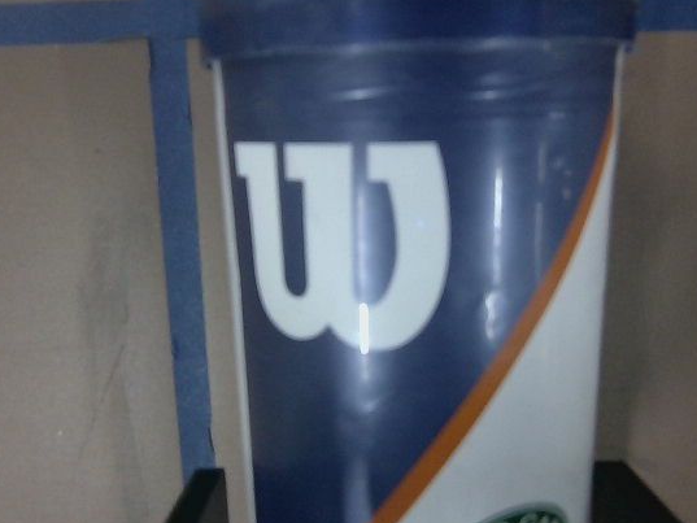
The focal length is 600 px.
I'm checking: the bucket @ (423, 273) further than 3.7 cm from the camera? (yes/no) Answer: yes
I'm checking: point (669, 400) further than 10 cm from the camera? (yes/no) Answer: yes
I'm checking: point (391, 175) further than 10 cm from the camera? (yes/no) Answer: no
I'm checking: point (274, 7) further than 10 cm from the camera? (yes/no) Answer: no
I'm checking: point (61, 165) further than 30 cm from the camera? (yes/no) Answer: no
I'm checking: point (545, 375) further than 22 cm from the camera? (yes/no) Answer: no
